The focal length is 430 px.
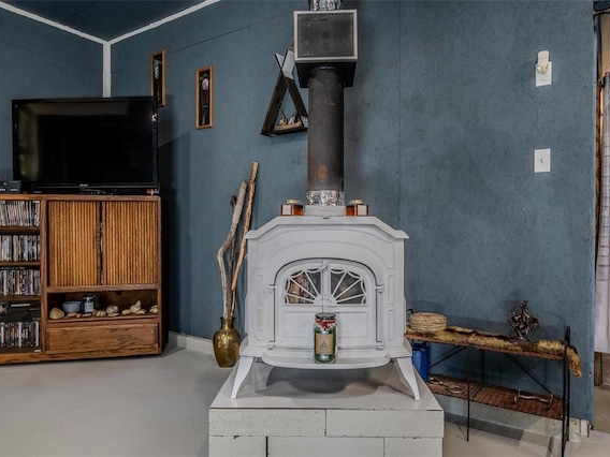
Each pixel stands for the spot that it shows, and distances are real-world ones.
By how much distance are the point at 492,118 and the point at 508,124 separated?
3.6 inches

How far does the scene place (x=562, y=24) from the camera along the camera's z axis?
82.9 inches

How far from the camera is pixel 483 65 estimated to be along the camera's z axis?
2314 millimetres

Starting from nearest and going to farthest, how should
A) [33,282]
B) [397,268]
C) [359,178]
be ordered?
[397,268] → [359,178] → [33,282]

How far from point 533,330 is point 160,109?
10.7ft

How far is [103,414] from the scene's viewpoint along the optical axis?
225 centimetres

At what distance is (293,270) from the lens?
1921mm

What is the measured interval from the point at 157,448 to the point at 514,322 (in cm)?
175

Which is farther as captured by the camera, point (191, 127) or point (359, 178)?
point (191, 127)

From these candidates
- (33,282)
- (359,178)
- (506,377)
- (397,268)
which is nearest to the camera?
(397,268)

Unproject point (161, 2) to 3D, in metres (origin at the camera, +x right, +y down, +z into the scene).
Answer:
(-1.14, -1.80, 3.43)

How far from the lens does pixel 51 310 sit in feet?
10.3

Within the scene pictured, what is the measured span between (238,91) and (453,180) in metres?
1.77

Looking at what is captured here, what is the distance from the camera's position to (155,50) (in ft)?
12.3

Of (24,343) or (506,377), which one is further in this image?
(24,343)

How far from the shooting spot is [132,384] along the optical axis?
2683 millimetres

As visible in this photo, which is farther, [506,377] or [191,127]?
[191,127]

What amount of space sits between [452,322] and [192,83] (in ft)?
8.86

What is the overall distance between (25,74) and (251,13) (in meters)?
2.02

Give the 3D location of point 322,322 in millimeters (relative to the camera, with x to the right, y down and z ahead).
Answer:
(75, 396, 1799)

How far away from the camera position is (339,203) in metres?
2.13

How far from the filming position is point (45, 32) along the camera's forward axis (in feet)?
12.2

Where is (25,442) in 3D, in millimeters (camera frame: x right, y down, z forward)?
(-1265, 970, 1965)
